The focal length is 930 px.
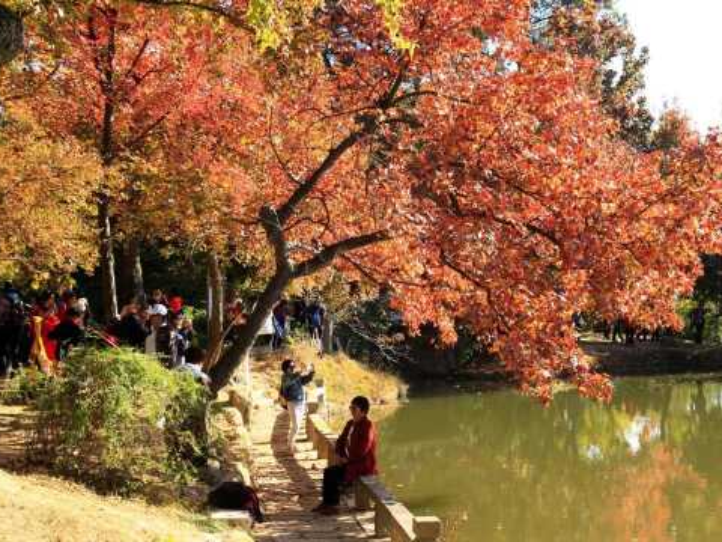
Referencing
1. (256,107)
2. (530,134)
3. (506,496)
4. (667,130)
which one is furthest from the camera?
(667,130)

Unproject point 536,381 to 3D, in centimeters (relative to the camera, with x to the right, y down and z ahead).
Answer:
(189, 119, 988)

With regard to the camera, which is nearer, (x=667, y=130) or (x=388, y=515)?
(x=388, y=515)

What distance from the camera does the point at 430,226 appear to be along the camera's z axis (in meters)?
10.1

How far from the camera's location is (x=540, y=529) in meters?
13.2

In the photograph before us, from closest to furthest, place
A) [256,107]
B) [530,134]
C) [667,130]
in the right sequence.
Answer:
[530,134], [256,107], [667,130]

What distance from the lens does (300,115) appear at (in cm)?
1228

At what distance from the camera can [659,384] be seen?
30.8 meters

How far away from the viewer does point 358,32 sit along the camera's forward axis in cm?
1079

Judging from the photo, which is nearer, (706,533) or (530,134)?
(530,134)

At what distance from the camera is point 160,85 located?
43.3 feet

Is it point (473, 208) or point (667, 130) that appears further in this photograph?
point (667, 130)

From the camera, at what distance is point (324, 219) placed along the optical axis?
12.8m

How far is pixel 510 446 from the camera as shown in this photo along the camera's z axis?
20091 mm

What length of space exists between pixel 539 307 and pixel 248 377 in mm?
11083

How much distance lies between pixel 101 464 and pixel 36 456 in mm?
646

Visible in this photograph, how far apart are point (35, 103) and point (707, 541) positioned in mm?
10782

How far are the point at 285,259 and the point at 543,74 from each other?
11.9 feet

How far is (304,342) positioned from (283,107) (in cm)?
1295

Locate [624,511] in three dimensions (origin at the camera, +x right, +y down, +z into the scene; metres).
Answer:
(4.06, 3.69, 14.06)

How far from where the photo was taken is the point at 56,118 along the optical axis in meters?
13.0

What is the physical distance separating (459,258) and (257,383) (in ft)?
37.4

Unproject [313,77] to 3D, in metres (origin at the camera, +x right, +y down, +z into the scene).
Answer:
(-0.59, -2.43, 11.66)
